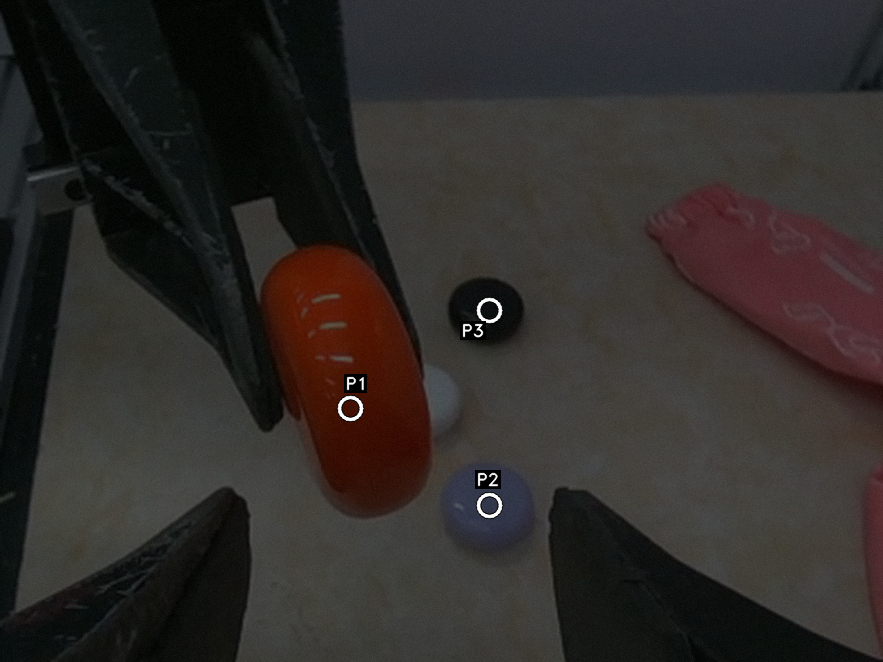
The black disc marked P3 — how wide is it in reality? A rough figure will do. Best guess: 2 inches.
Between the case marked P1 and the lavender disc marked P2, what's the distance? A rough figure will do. About 13 inches, straight-line.
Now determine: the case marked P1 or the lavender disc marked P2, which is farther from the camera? The lavender disc sits farther back.
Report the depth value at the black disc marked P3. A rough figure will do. Depth: 22 inches.
